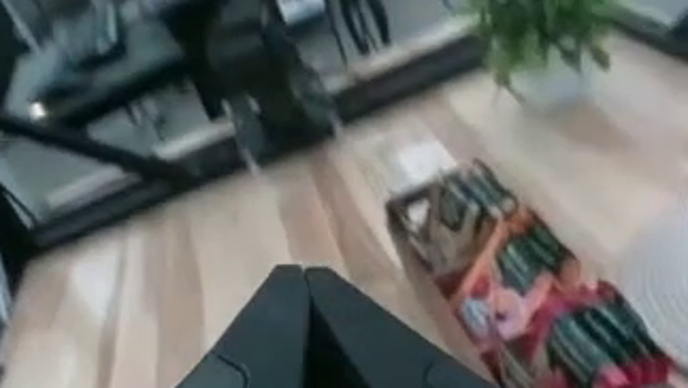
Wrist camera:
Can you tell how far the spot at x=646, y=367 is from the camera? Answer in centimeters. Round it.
approx. 34 centimeters
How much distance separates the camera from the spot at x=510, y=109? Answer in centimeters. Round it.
approx. 72 centimeters
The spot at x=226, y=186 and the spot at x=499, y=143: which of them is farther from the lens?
the spot at x=226, y=186
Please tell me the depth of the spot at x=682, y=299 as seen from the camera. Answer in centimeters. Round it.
approx. 45 centimeters
